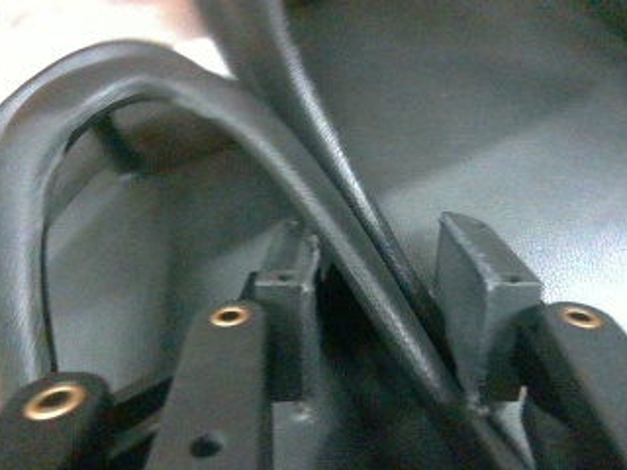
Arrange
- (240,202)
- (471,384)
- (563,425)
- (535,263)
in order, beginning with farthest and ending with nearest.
(240,202)
(535,263)
(471,384)
(563,425)

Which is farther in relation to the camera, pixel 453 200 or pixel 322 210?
pixel 453 200

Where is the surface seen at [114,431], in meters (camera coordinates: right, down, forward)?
(-0.030, 0.029, 0.065)

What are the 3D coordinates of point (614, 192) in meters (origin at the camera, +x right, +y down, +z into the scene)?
(0.103, -0.014, 0.138)

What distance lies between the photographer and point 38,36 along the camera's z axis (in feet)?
0.698

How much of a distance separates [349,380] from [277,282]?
1.79 inches

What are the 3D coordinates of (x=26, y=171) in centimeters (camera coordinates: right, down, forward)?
(-5.8, -1.3, 8.9)

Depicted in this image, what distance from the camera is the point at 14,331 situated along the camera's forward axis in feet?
0.263

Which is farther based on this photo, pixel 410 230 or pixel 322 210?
pixel 410 230

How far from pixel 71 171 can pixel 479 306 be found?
15.3cm

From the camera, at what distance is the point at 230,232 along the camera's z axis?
14.7 cm

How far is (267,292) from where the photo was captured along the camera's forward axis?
3.05 inches

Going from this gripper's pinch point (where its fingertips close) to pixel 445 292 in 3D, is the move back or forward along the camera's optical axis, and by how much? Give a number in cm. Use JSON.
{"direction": "back", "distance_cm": 1.8}

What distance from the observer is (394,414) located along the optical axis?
0.102 m

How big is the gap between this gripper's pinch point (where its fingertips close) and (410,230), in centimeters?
3.1

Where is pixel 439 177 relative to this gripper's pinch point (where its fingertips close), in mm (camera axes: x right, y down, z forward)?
(29, -28, 38)

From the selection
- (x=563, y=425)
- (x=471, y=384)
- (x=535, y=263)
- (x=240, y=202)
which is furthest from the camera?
(x=240, y=202)

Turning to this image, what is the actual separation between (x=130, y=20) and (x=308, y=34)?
0.093 meters

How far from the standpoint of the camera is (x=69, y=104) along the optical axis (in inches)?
3.72

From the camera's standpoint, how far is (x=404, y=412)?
102 mm

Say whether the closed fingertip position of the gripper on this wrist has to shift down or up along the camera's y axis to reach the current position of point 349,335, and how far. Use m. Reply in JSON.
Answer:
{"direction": "down", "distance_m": 0.020}

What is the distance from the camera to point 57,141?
3.64 inches

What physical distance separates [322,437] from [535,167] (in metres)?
0.117

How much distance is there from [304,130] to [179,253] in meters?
0.062

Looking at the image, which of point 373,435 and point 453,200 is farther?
point 453,200

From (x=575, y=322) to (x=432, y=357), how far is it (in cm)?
2.8

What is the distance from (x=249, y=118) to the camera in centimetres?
9.5
